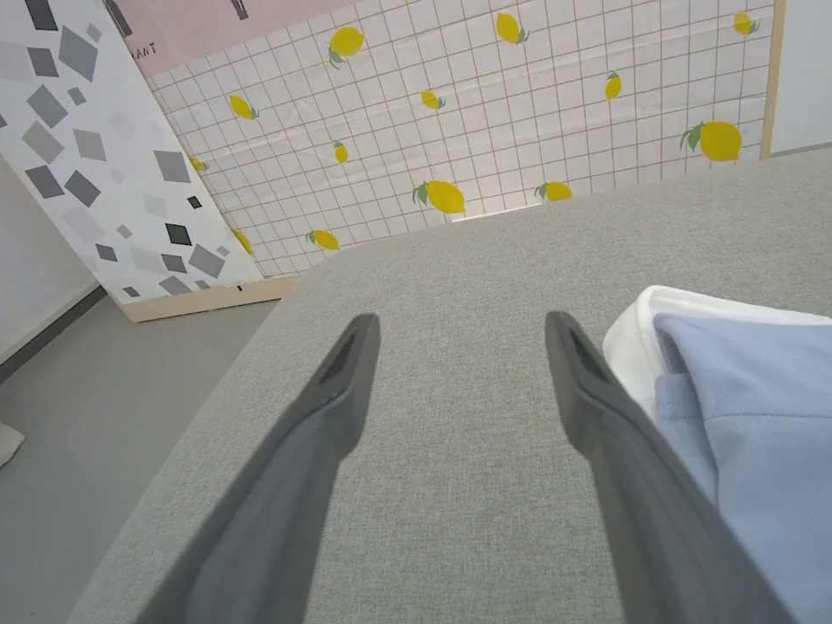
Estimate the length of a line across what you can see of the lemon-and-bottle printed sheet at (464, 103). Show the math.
True size ~ 123.4 cm
Edges: (198, 171), (773, 26)
Size in pixels = sqrt((773 - 198)**2 + (171 - 26)**2) = 593 px
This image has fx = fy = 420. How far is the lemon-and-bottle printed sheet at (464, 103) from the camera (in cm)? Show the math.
Depth = focal length * true size / size in pixels = 420 * 123.4 / 593 = 87.4 cm
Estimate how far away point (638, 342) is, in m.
0.222
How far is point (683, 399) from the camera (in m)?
0.193
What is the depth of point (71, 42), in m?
0.848
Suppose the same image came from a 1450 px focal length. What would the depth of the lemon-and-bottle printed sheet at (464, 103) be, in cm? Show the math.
Depth = focal length * true size / size in pixels = 1450 * 123.4 / 593 = 301.7 cm
